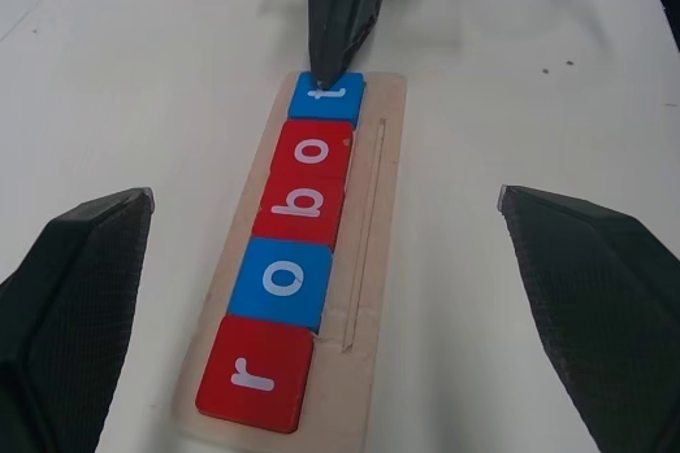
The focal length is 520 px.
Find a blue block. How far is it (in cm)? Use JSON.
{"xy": [284, 275], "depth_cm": 17.6}
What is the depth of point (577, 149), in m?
0.203
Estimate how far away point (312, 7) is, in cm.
24.1
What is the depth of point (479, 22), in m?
0.265
